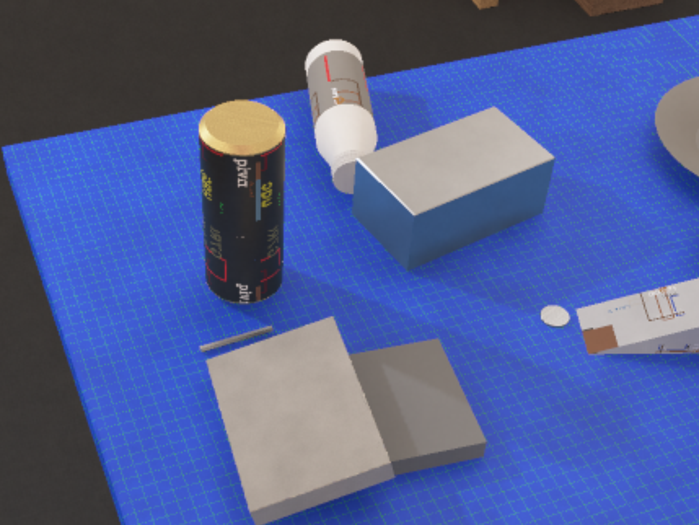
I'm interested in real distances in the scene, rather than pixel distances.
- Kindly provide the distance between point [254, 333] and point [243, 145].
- 134 mm
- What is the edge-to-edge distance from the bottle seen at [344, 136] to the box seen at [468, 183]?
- 5 mm
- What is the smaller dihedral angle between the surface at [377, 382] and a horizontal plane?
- 0°
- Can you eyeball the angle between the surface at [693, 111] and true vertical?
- 66°
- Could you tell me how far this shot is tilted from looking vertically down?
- 47°
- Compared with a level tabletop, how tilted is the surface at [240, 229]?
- 90°
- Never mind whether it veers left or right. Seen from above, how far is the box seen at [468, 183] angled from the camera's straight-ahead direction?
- 53°
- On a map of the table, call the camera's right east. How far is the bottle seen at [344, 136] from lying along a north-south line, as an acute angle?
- 9°
